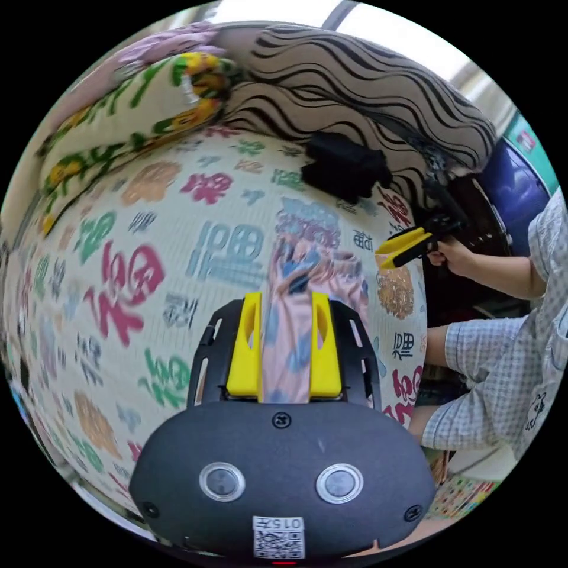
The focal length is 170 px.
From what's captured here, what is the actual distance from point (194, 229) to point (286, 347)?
0.351m

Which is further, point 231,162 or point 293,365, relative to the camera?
point 231,162

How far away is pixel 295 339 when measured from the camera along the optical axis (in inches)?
13.96

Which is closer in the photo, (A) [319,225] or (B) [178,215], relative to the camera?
(B) [178,215]

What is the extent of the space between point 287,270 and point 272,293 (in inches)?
2.68

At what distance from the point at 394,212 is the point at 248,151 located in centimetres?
66.7

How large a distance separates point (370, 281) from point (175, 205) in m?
0.597

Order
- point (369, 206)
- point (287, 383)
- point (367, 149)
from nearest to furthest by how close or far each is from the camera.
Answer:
point (287, 383) → point (367, 149) → point (369, 206)

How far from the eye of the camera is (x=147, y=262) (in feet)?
1.004

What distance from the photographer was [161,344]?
0.278m

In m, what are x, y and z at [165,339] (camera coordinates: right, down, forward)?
(-0.249, 0.104, 0.282)

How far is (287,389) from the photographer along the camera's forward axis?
323mm

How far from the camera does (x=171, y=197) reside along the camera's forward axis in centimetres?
36.0

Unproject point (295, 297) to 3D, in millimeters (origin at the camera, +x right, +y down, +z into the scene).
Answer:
(23, 18, 379)

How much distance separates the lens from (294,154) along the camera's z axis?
540mm

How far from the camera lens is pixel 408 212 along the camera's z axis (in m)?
0.668

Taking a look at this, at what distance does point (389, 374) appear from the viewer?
403 millimetres

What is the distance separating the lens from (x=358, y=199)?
0.555 m

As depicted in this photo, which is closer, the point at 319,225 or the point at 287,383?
the point at 287,383

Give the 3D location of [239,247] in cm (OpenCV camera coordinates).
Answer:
(-10.8, -10.0, 37.6)

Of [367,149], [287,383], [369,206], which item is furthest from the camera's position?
[369,206]

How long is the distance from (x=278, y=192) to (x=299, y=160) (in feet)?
0.795

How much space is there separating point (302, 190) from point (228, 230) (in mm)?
284
